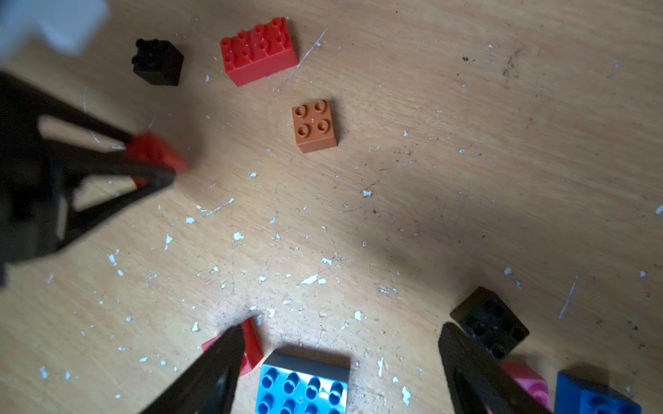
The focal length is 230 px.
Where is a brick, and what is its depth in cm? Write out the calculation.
Position in the image: (311, 115)
Edge pixels: (294, 130), (332, 122)
Size in pixels = √((332 − 294)² + (130 − 122)²) = 39 px
True size ≈ 3.1 cm
Distance from the camera = focal length × true size ÷ size in pixels = 230 × 3.1 ÷ 39 = 18.3 cm
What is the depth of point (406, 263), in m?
0.182
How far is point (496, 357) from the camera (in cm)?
14.8
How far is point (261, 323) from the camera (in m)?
0.191
